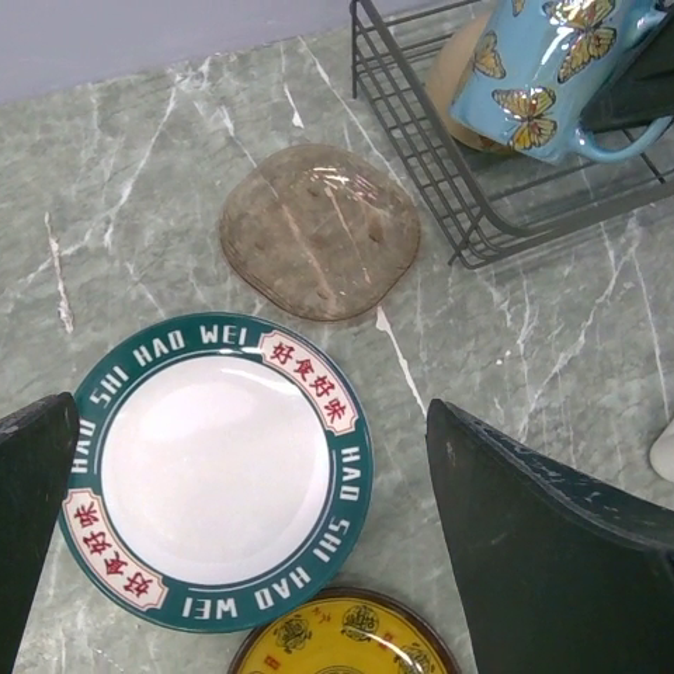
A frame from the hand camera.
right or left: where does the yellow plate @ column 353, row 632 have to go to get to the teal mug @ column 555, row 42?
Right.
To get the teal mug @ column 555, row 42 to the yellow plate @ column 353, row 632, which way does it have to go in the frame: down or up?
Down.
